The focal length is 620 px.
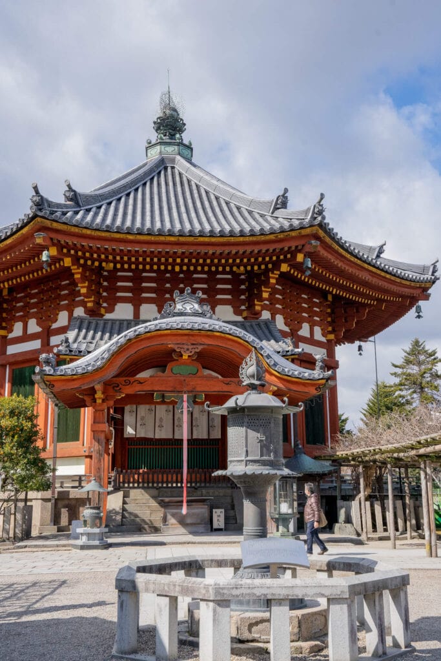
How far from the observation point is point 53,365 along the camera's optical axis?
12.9 m

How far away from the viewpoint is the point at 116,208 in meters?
18.0

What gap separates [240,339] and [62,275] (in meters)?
6.31

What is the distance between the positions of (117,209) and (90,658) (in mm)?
14110

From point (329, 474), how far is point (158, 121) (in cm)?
1546

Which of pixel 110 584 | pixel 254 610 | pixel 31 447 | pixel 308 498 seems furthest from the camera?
pixel 31 447

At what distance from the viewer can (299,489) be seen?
16.7 meters

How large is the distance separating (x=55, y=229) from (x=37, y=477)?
18.6 feet

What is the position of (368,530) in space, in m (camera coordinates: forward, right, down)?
(15.24, 3.61, 4.88)

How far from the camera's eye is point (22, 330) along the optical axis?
1822 cm

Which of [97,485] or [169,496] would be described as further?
[169,496]

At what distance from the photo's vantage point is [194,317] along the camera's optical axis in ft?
44.6

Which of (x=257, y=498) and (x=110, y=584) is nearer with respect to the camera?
(x=257, y=498)

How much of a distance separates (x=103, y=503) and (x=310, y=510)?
15.0 feet

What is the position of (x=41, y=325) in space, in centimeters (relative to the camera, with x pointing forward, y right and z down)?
(1761, -505, -14)

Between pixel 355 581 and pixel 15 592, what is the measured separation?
16.7ft

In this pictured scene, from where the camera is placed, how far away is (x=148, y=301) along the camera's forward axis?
1672cm

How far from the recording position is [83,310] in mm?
16750

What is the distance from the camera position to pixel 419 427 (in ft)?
39.5

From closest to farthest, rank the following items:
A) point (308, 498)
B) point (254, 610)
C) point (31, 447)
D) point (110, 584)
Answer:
point (254, 610) < point (110, 584) < point (308, 498) < point (31, 447)

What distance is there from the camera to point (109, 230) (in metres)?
14.6

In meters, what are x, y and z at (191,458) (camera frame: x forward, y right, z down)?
(16.98, -0.79, 3.49)

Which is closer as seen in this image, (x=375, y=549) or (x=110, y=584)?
(x=110, y=584)
